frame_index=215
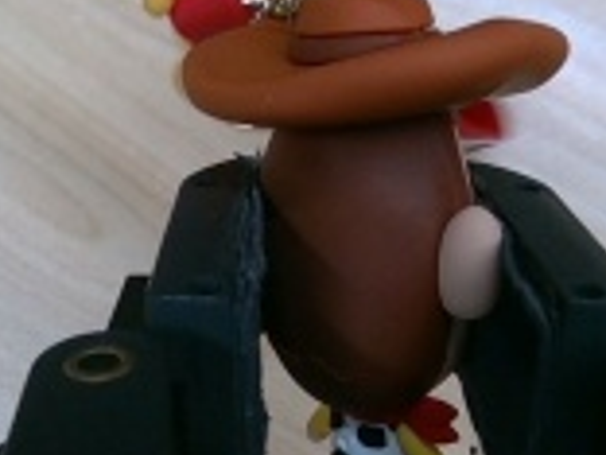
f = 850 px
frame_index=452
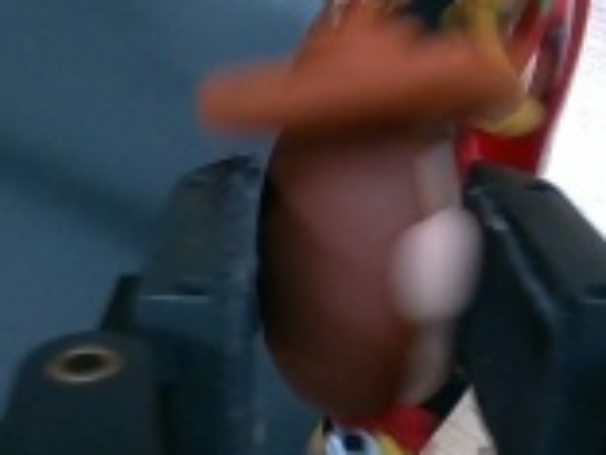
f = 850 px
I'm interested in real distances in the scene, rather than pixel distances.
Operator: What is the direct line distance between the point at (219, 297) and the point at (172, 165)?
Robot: distance from the point at (219, 297) to the point at (172, 165) is roughly 141 millimetres
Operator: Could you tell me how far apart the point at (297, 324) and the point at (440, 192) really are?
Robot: The point at (297, 324) and the point at (440, 192) sit about 22 millimetres from each other.
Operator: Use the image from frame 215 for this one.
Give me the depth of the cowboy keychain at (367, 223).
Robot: Seen from the camera, the cowboy keychain at (367, 223) lies at a depth of 90 millimetres.
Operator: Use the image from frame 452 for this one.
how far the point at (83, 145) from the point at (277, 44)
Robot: The vector from the point at (83, 145) to the point at (277, 44) has a length of 56 millimetres.
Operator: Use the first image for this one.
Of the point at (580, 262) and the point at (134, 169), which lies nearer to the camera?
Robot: Of the point at (580, 262) and the point at (134, 169), the lower depth value goes to the point at (580, 262).
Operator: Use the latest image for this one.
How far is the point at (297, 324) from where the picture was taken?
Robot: The distance between the lens and the point at (297, 324) is 95 millimetres.
